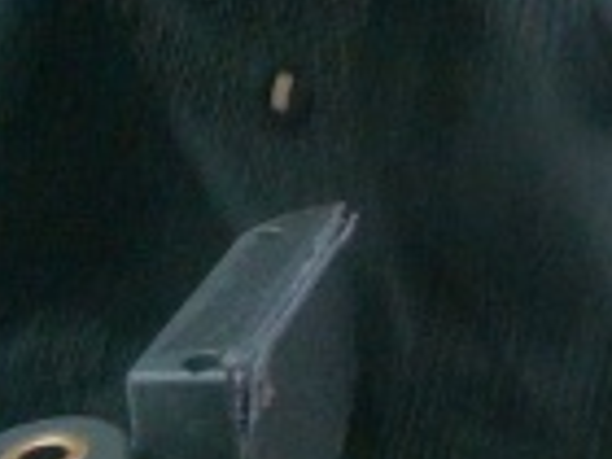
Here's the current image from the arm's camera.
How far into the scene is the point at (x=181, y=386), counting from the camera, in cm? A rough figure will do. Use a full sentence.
The point at (x=181, y=386) sits 7 cm from the camera.
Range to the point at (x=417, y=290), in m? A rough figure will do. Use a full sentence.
The distance between the lens and the point at (x=417, y=290) is 0.15 m.
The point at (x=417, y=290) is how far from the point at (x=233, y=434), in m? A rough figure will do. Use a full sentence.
Between the point at (x=233, y=434) and the point at (x=417, y=290), the distance is 0.08 m.
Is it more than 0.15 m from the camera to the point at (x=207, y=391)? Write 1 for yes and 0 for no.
0
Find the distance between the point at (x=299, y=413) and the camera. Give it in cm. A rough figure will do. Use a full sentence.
The z-distance from the camera to the point at (x=299, y=413) is 8 cm.
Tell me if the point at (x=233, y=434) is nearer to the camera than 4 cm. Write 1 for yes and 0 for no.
0
